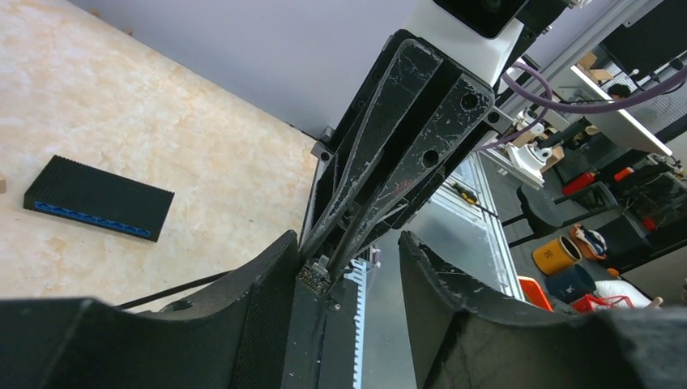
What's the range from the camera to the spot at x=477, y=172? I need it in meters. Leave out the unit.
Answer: 1.177
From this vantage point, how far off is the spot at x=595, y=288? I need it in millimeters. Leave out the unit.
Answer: 2539
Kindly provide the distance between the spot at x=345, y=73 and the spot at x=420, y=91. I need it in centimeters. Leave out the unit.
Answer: 61.4
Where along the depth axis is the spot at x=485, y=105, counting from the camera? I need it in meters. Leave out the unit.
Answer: 0.165
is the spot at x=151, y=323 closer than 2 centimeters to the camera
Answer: No
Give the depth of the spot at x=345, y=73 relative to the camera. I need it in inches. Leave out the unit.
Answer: 29.3
